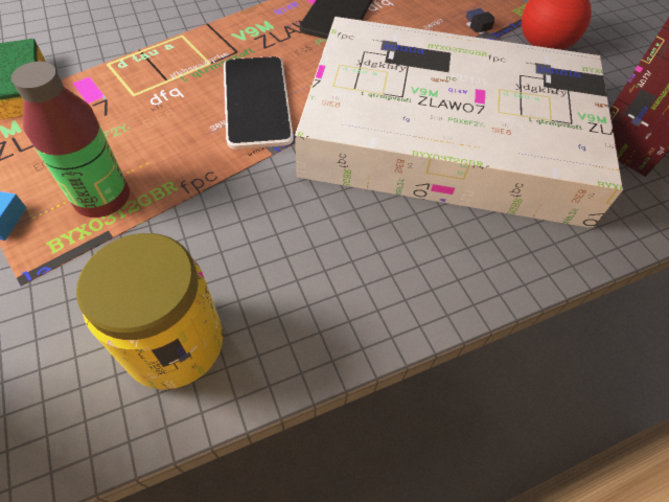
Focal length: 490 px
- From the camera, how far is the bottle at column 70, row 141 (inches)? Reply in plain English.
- From where the picture was taken, the bottle at column 70, row 141 is about 15.1 inches away.
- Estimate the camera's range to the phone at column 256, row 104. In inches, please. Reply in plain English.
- From where the picture was taken, the phone at column 256, row 104 is about 21.2 inches away.
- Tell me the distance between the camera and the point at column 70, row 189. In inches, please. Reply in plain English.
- The camera is separated from the point at column 70, row 189 by 16.7 inches.
